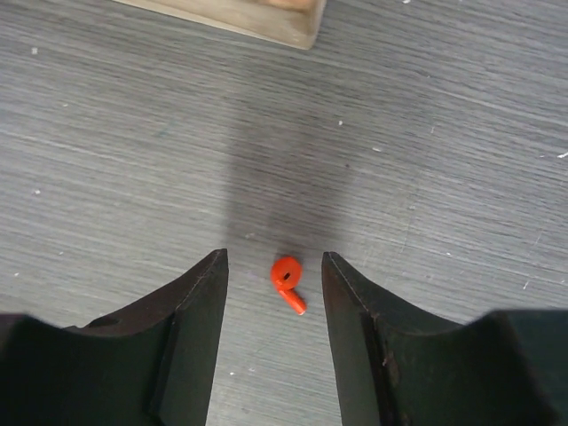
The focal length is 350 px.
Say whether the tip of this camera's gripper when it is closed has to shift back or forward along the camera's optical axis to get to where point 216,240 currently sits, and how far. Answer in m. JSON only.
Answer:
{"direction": "forward", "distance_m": 0.033}

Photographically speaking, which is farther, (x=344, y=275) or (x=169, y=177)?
(x=169, y=177)

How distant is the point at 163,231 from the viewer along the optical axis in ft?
0.603

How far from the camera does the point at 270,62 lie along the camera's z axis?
0.160 m

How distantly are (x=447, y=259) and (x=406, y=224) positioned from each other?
1.12 inches

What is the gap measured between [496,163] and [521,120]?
21 mm

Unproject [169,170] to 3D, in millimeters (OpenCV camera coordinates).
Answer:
(-55, -23, 176)

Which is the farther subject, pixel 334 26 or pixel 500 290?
pixel 500 290

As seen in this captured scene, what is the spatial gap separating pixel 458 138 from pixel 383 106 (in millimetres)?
38

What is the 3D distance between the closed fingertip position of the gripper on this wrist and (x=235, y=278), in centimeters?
4.6

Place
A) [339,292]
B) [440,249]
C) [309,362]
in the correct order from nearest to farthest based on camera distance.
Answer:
[339,292]
[440,249]
[309,362]

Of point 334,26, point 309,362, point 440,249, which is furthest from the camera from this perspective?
point 309,362

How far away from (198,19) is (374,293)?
139 millimetres

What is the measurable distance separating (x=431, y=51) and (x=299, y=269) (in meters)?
0.119

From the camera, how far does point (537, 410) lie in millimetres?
31

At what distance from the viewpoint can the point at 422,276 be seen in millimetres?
178

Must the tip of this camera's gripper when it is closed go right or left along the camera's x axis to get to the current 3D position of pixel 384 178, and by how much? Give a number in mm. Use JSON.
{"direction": "right", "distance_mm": 53}

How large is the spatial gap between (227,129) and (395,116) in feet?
0.260

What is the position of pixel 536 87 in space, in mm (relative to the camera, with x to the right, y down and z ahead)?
(114, -57, 153)

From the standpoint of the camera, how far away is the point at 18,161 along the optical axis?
181 mm

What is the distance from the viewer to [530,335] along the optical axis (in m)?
0.032

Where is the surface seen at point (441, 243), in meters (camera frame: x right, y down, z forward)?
(0.081, 0.013, 0.173)

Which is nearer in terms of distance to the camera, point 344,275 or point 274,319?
point 344,275

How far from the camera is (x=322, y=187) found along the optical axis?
0.562 ft

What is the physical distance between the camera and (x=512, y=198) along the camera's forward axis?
0.165 metres

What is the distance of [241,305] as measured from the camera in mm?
191

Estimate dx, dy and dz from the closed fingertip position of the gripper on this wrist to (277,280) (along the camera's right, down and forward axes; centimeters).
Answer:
(0.1, 1.5, 3.0)
